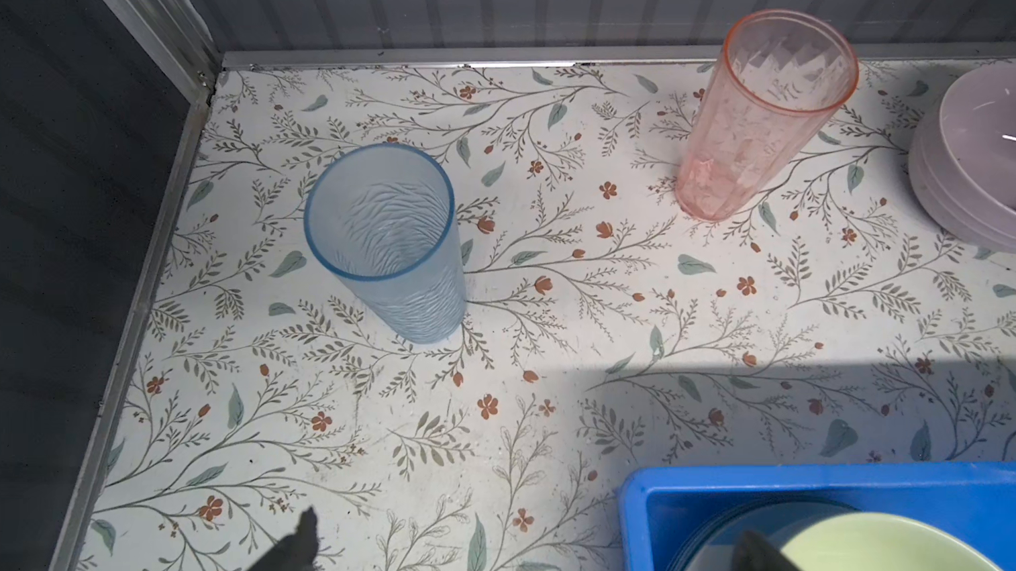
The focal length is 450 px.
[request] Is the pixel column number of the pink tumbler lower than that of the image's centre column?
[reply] No
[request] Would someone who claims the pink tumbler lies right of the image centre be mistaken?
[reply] No
